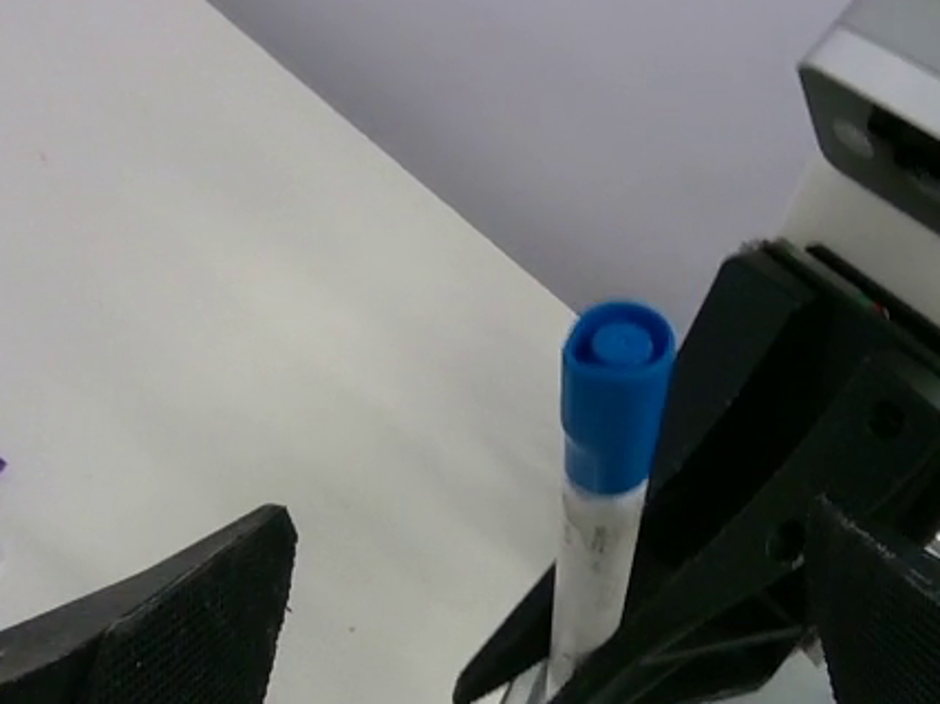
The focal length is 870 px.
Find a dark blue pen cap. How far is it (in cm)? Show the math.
Pixel: (616, 358)
Opposite edges: (561, 395), (664, 400)
Size in the image = sqrt((664 - 561)**2 + (400 - 395)**2) = 103 px
Physical size ~ 1.5 cm
Distance = focal length * physical size / size in the image = 870 * 1.5 / 103 = 12.7 cm
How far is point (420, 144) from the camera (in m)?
0.84
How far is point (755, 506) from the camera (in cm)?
18.7
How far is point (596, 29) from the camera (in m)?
0.74
